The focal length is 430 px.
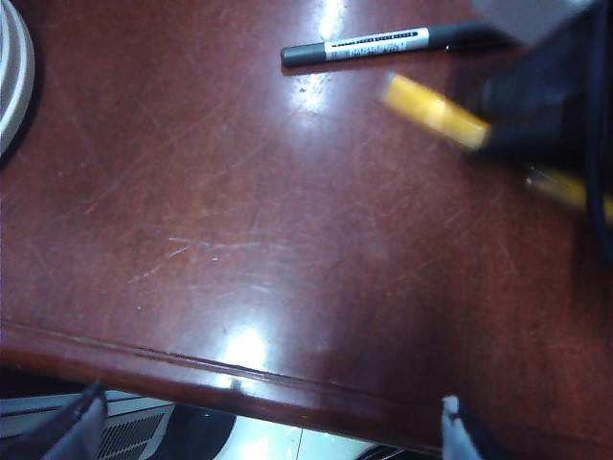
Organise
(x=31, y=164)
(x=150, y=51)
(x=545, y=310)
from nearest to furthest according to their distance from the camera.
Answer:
(x=545, y=310) → (x=31, y=164) → (x=150, y=51)

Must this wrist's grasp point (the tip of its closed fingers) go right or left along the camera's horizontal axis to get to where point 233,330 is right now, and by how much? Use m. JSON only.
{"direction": "left", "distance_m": 0.027}

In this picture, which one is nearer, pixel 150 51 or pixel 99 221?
pixel 99 221

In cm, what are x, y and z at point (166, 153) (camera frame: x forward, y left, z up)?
(22.2, 7.5, 3.9)

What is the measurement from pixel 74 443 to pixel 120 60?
0.216m

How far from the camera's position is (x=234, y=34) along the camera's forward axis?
9.59 inches

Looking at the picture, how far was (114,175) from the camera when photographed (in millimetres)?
218

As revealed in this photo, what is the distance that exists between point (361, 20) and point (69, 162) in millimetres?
174

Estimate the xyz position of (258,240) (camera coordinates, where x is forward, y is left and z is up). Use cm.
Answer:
(20.8, 2.7, -0.4)

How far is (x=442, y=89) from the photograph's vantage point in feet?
0.763

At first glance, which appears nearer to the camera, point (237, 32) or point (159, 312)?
point (159, 312)

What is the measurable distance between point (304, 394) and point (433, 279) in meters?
0.078

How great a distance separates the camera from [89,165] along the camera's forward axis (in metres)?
0.219

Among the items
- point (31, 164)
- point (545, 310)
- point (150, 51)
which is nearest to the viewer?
point (545, 310)

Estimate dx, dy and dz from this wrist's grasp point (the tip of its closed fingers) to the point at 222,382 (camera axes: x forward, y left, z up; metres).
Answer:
(0.094, 0.031, -0.028)

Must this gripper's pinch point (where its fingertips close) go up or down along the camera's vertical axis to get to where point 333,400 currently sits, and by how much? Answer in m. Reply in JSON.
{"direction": "down", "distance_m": 0.034}

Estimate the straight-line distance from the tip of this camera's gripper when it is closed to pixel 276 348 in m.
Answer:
0.100

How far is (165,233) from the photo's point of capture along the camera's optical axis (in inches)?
8.23

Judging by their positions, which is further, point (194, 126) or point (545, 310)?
point (194, 126)

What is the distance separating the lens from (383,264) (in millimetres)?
204

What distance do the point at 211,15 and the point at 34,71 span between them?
3.94 inches

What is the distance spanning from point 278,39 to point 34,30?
0.453 feet

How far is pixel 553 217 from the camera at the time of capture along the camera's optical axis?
0.210m

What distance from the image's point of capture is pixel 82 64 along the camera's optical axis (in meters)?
0.238

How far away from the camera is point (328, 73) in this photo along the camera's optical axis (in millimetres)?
236

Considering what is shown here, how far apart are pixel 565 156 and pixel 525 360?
8.8 centimetres

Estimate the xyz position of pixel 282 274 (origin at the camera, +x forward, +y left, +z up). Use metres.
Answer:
(0.203, 0.015, -0.020)
